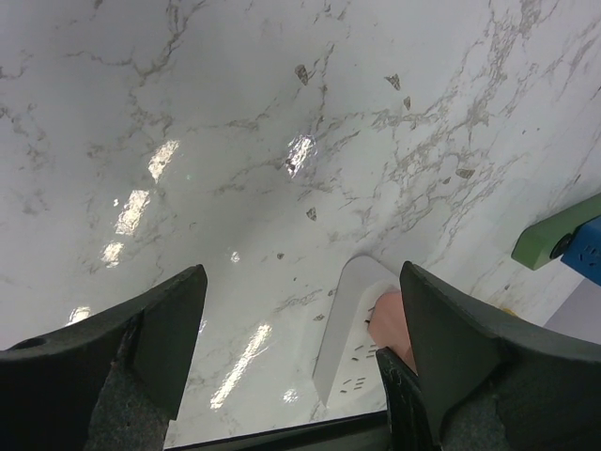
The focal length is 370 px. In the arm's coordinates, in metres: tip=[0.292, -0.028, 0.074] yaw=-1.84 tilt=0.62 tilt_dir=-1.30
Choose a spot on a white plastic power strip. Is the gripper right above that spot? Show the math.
White plastic power strip: at (347, 373)
Going straight down, the gripper lands at: (237, 202)
Offset right in the picture ≈ 0.068 m
Offset up in the picture ≈ -0.169 m
Picture right, in the arm's axes = (cos(yaw), sin(yaw)) = (cos(-1.84), sin(-1.84)) = (-0.266, -0.964)
Picture up, in the arm's axes = (-sin(yaw), cos(yaw)) = (0.964, -0.266)
Move = offset right × picture right + offset up × picture up = 0.068 × (-0.266, -0.964) + (-0.169) × (0.964, -0.266) = (-0.181, -0.021) m
New position = tip + move = (0.292, -0.028) + (-0.181, -0.021) = (0.111, -0.049) m
Distance to move = √((-0.181)² + (-0.021)²) = 0.182 m
Lined up (within 0.02 m)? 0.182 ≥ 0.02, so no
